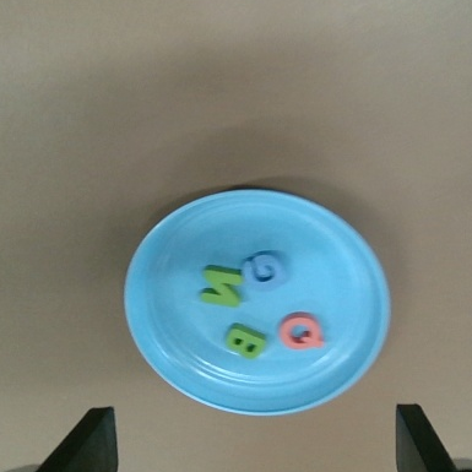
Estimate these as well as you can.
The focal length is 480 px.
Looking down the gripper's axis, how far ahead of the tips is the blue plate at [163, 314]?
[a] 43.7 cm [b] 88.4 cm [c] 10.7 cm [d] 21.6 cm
d

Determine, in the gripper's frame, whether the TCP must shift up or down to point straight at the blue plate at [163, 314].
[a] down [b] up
a

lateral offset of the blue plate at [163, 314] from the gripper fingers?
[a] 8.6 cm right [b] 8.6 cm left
b

